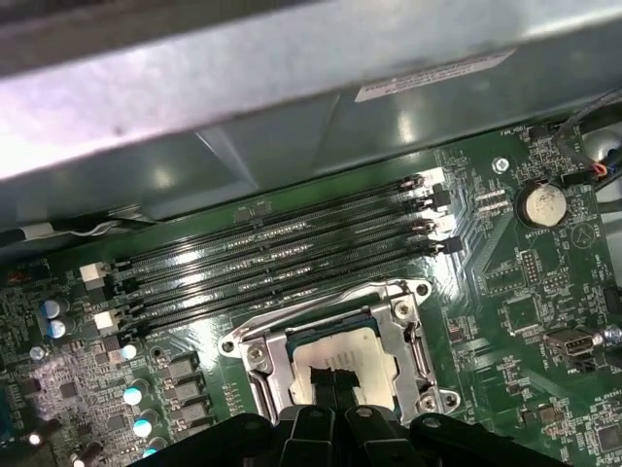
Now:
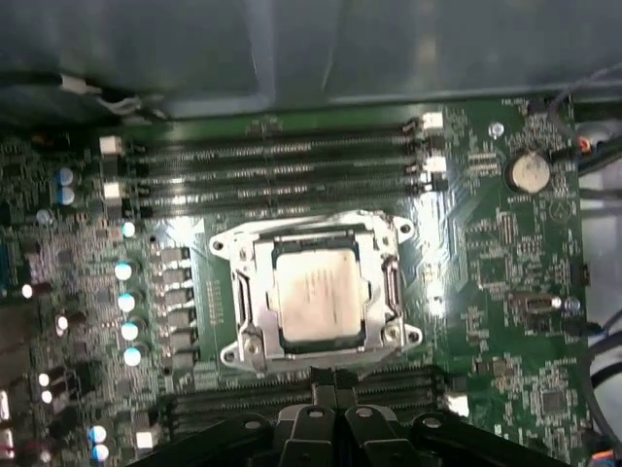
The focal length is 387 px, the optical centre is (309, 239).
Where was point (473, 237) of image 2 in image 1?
[496, 283]
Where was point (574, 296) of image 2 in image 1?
[614, 323]
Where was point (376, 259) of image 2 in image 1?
[397, 330]
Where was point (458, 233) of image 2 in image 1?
[478, 282]
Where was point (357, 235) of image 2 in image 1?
[373, 310]
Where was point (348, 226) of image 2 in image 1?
[361, 300]
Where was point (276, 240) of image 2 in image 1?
[288, 331]
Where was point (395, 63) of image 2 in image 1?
[384, 139]
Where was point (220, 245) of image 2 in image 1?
[229, 345]
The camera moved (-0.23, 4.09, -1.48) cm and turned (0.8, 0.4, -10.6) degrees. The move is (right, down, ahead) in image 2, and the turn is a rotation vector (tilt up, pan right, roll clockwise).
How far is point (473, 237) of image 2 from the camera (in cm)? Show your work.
In image 1: (496, 283)
Lens distortion: small
Without the rotation = (496, 283) rotated by (-0.8, -0.4, 10.6) degrees = (481, 322)
Disparity in y = 322 - 237 = 85 px
Pixels from centre = 322 - 239 = 83 px
Depth = (focal length * move down - pixels from centre * move ahead) / disparity = (387 * 4.09 - 83 * (-1.48)) / 85 = (1582.83 - (-122.84)) / 85 = 1705.67 / 85 = 20.1 cm
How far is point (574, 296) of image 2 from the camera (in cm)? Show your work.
In image 1: (614, 323)
Lens distortion: small
Without the rotation = (614, 323) rotated by (-0.8, -0.4, 10.6) degrees = (590, 383)
Disparity in y = 383 - 296 = 87 px
Pixels from centre = 383 - 239 = 144 px
Depth = (focal length * move down - pixels from centre * move ahead) / disparity = (387 * 4.09 - 144 * (-1.48)) / 87 = (1582.83 - (-213.12)) / 87 = 1795.95 / 87 = 20.6 cm
